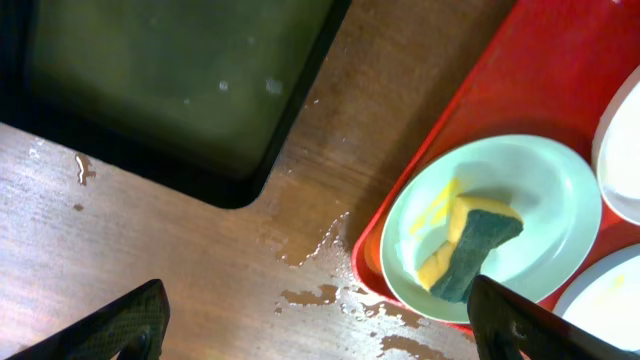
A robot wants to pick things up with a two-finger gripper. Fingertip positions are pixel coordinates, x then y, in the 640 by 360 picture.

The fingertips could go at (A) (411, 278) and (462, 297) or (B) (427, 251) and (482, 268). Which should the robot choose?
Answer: B

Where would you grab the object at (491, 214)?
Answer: [[428, 222], [497, 252]]

